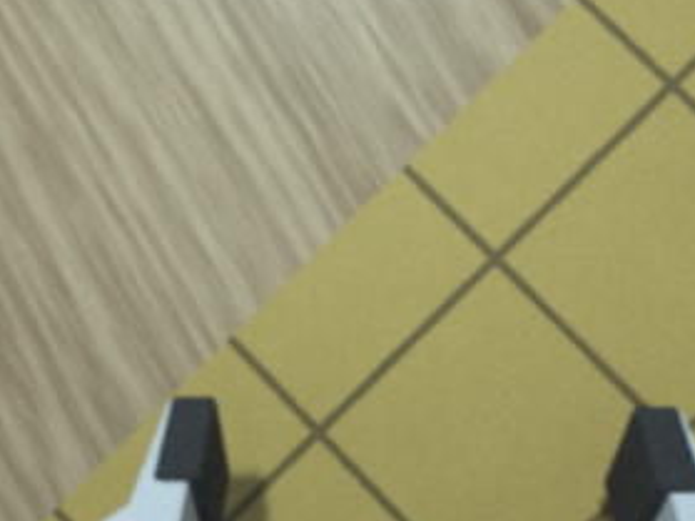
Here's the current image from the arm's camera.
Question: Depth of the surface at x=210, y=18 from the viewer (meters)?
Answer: 0.153 meters

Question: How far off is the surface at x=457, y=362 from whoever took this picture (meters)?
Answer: 0.150 meters

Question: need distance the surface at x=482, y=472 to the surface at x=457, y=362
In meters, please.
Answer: 0.021 meters

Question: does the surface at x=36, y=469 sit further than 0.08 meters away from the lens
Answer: yes

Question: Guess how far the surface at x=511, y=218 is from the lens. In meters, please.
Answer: 0.149 meters

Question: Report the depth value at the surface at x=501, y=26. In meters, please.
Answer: 0.149 meters

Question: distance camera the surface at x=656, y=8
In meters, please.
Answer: 0.146 meters

